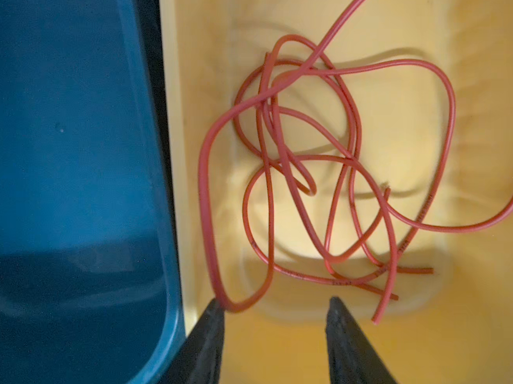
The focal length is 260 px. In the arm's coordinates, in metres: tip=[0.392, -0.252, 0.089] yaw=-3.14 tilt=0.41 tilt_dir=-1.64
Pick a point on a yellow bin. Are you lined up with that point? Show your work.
Yellow bin: pixel (176, 143)
Going straight down, the gripper lands at: (271, 246)
Gap right in the image ≈ -0.037 m
Gap up in the image ≈ 0.059 m
Image right, in the arm's axes = (cos(yaw), sin(yaw)) = (cos(-3.14), sin(-3.14)) = (-1.000, -0.002)
Image up, in the arm's axes = (-sin(yaw), cos(yaw)) = (0.002, -1.000)
Move = gap right * image right + gap up * image up = -0.037 * (-1.000, -0.002) + 0.059 * (0.002, -1.000) = (0.037, -0.059) m
Goal = tip + move = (0.392, -0.252) + (0.037, -0.059) = (0.429, -0.311) m
Distance to move = sqrt(0.037^2 + (-0.059)^2) = 0.070 m
Lined up (within 0.02 m)? 0.070 >= 0.02, so no
